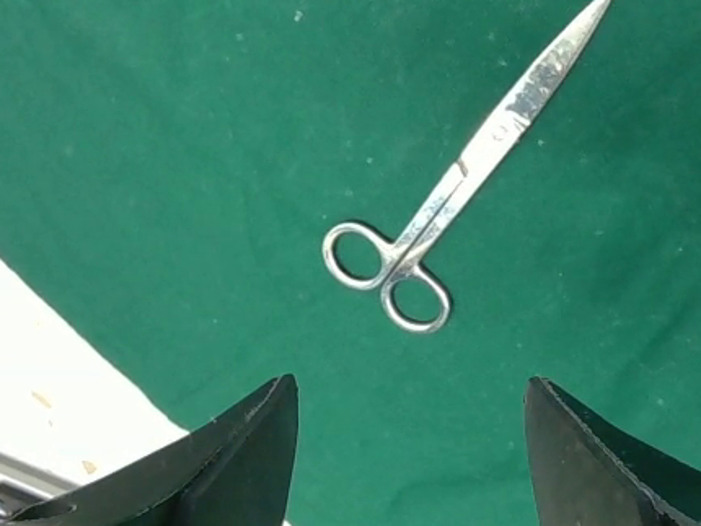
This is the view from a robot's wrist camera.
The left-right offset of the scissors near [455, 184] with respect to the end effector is 1.4 centimetres right.
